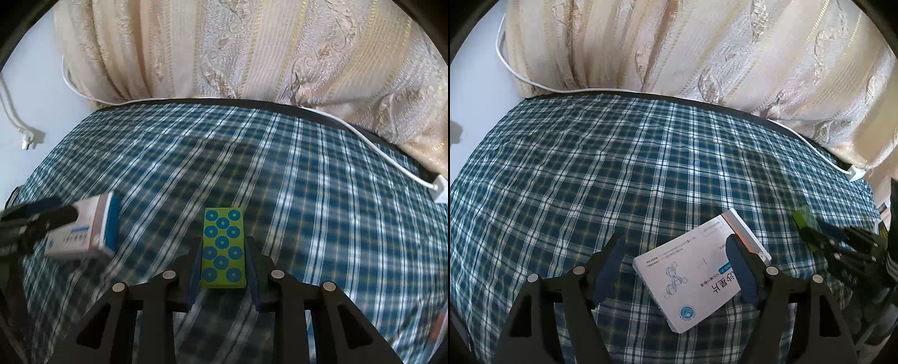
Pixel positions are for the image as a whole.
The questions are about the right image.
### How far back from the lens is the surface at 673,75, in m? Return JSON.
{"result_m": 0.293}

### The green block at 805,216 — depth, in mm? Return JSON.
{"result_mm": 171}

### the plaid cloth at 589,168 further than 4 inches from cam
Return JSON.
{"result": true}

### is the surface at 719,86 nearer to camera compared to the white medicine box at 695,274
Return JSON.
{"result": false}

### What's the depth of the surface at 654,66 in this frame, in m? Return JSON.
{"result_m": 0.278}

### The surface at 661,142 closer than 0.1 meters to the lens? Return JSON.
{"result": false}

